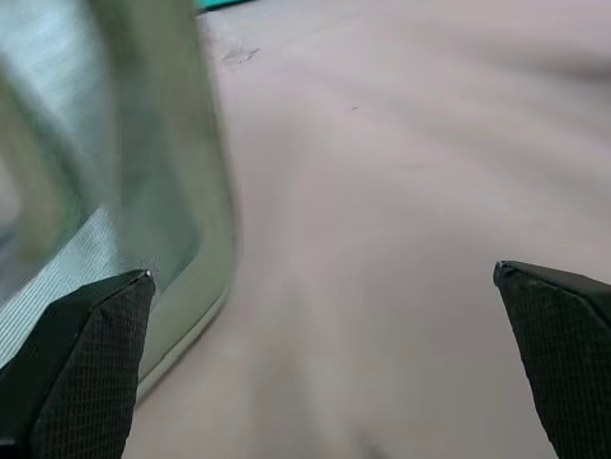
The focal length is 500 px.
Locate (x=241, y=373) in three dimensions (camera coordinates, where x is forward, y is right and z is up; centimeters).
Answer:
(16.8, -2.2, -4.9)

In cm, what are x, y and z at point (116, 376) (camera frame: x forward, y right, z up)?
(7.7, -3.0, -2.3)

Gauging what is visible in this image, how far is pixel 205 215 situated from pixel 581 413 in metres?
0.117

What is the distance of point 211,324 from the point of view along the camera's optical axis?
0.598ft

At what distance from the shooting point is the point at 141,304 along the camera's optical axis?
0.305 feet

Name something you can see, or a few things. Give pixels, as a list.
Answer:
- pouch (128, 102)

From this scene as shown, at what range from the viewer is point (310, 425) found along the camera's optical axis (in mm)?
151

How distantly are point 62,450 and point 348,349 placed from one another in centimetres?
12.3

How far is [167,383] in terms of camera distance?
165mm

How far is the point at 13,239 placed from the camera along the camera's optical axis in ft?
0.654

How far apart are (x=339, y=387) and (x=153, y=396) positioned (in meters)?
0.062

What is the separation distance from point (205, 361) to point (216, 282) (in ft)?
0.092

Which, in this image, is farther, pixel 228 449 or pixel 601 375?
pixel 228 449

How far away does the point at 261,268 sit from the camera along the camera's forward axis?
0.201 m

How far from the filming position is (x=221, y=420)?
0.154m

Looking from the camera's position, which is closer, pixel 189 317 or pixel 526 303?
pixel 526 303

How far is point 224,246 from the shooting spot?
0.564 ft

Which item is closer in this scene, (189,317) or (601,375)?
(601,375)
